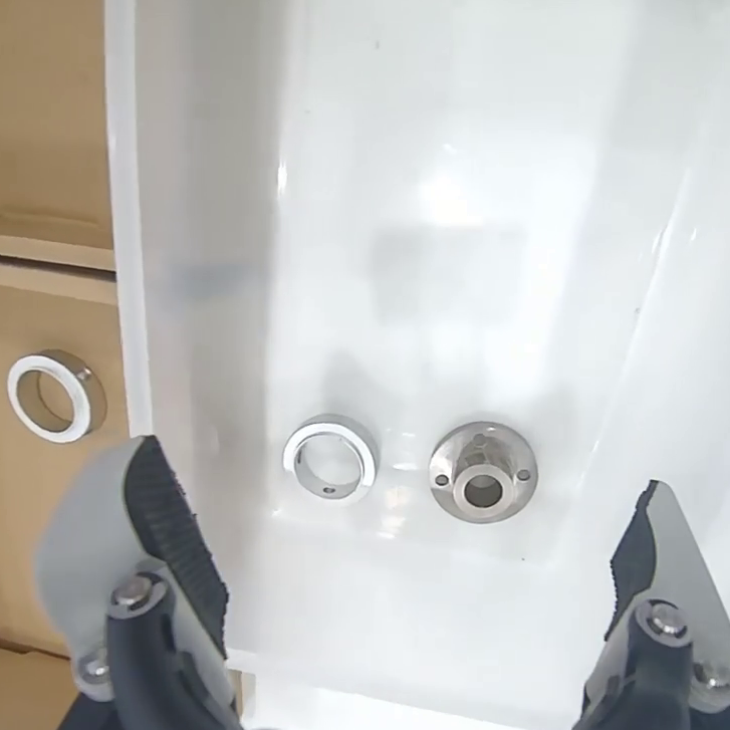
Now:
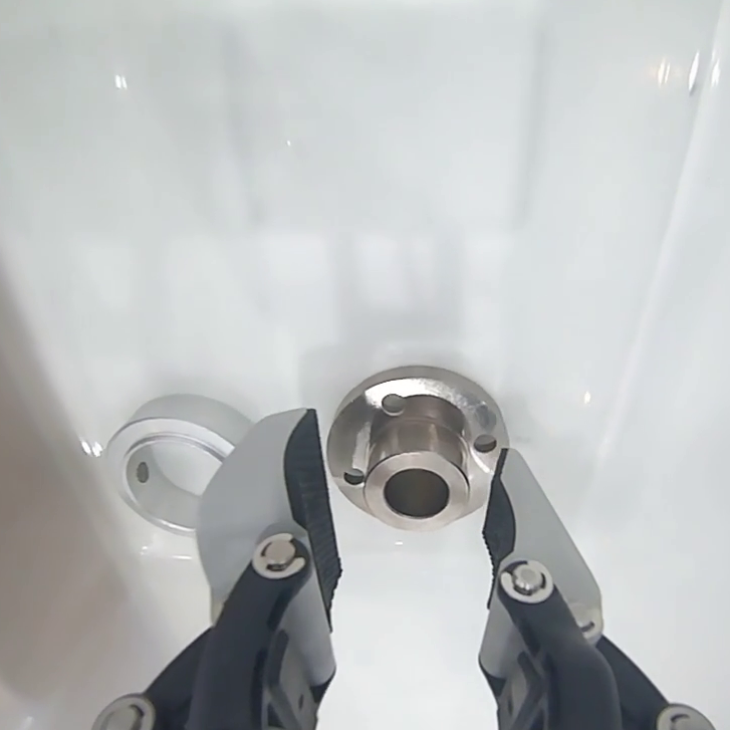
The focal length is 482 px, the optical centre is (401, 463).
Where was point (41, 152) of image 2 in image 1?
[316, 278]
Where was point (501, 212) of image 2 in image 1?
[537, 350]
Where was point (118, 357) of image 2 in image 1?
[311, 387]
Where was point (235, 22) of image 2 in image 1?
[431, 246]
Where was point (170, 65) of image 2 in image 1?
[395, 257]
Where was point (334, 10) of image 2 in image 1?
[477, 251]
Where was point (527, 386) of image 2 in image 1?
[538, 444]
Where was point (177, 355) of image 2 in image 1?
[345, 392]
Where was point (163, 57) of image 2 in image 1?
[393, 253]
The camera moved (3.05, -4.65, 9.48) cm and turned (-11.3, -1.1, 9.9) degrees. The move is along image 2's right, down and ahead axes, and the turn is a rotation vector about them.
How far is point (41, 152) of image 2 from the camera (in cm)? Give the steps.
Same point in image 1: (316, 278)
Lens distortion: too large to triangulate
Depth by eye ≈ 10.5 cm
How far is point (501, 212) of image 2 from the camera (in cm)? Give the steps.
Same point in image 1: (537, 350)
Lens distortion: small
Corrected for the turn = (537, 350) rotated by (11.3, 1.1, -9.9) degrees = (526, 218)
Disparity in x = 526 - 501 = 25 px
Pixels from centre = 526 - 401 = 125 px
Depth = (focal length * move right - pixels from centre * move ahead) / disparity = (482 * 3.05 - 125 * 9.48) / 25 = (1470.1 - 1185) / 25 = 285.1 / 25 = 11.4 cm
